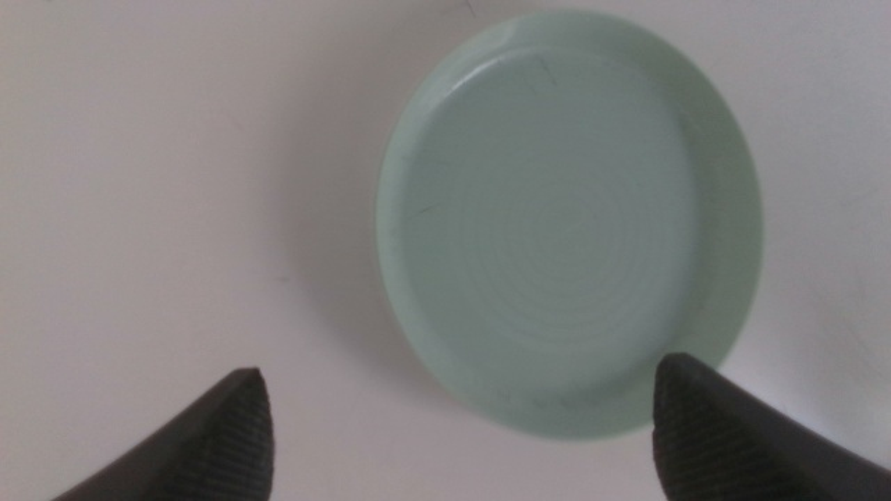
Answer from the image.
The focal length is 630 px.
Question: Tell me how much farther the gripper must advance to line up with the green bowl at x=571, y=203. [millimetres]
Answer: 184mm

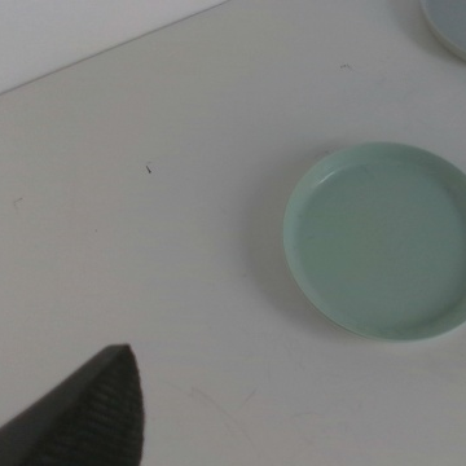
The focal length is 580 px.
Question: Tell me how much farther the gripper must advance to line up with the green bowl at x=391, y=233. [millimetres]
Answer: 392mm

